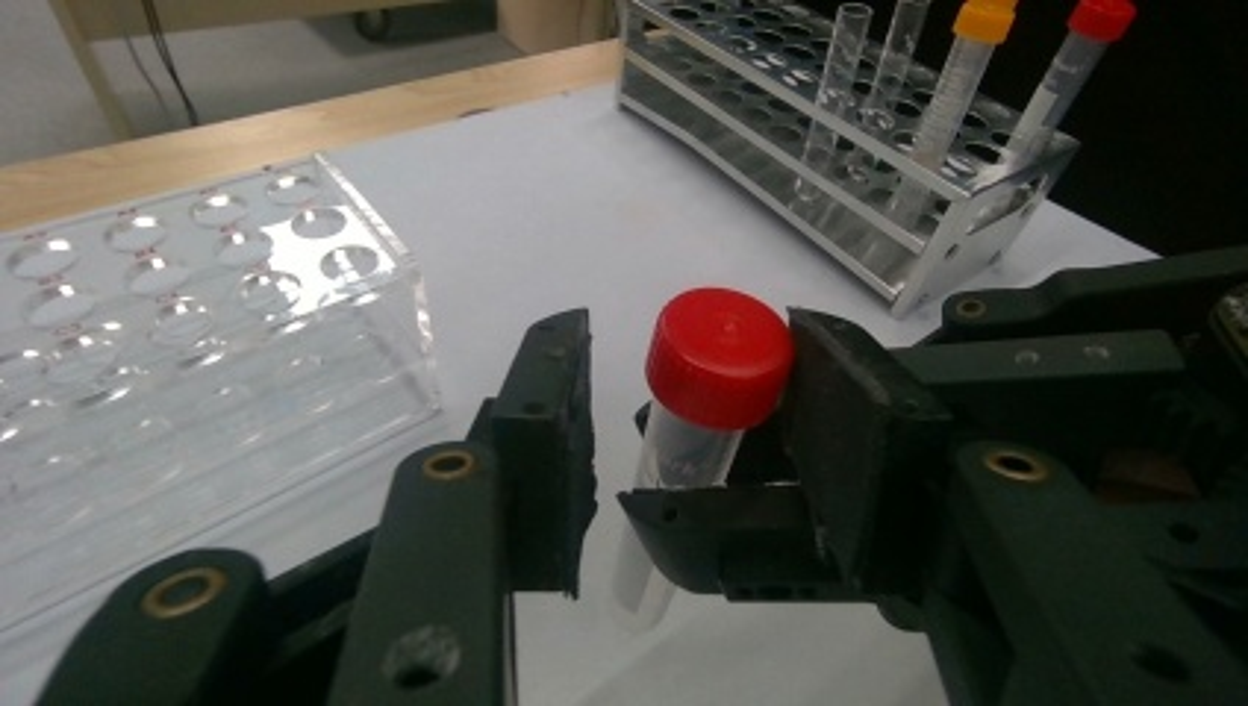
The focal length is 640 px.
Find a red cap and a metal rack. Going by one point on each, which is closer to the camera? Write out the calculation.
Red cap: pixel (722, 345), depth ≈ 8.8 cm
Metal rack: pixel (722, 57), depth ≈ 34.7 cm
Depths: 8.8 < 34.7
Closer to the camera: red cap
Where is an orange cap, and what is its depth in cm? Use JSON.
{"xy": [990, 30], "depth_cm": 26.4}
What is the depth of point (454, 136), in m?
0.39
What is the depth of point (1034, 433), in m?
0.11
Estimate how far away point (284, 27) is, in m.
2.07
